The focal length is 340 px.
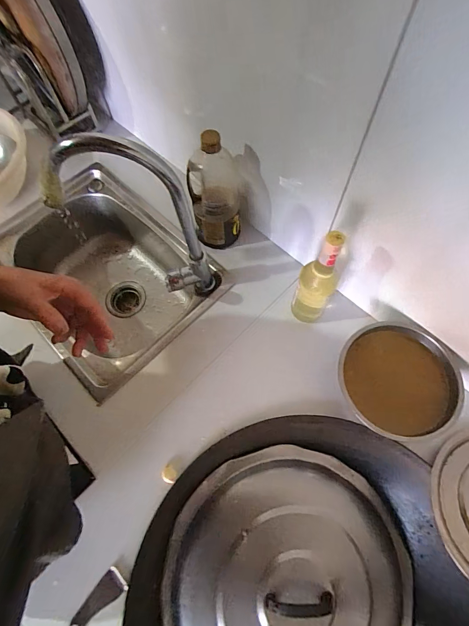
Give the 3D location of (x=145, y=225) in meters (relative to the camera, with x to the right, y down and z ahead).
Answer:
(-0.223, -0.220, 0.849)

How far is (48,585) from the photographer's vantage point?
0.540 meters

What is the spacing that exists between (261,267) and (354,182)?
292mm

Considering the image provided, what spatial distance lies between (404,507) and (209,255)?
634 millimetres

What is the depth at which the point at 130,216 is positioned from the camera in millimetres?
869

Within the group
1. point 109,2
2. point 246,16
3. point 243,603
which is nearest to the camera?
point 243,603

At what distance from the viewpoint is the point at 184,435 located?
617 millimetres

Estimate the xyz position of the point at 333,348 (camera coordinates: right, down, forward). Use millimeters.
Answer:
(197, 71, 668)

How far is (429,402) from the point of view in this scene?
1.654 feet

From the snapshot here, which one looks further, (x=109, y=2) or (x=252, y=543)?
(x=109, y=2)

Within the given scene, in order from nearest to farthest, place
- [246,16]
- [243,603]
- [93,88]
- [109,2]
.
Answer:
[243,603] → [246,16] → [109,2] → [93,88]

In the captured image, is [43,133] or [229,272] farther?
[43,133]

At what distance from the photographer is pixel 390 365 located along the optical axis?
53.6cm

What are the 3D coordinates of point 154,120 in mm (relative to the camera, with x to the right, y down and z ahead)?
(-243, -582, 1020)

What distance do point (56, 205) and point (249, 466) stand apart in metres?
0.550

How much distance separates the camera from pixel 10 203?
33.15 inches

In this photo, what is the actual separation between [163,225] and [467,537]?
2.712 ft

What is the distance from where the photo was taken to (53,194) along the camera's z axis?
49.9 cm

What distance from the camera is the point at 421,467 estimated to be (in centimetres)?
58.6

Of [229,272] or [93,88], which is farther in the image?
[93,88]

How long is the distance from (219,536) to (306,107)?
3.093 feet

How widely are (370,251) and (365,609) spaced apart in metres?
0.583

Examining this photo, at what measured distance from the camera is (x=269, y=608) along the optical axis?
0.516m
